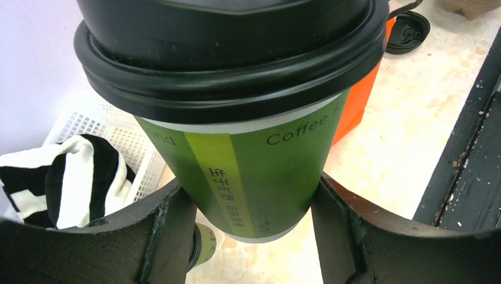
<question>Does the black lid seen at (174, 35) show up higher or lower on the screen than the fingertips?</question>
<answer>higher</answer>
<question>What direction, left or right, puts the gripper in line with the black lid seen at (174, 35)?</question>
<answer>left</answer>
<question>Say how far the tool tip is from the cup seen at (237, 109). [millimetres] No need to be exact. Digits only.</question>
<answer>103</answer>
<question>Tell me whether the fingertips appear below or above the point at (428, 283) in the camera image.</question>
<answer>above</answer>
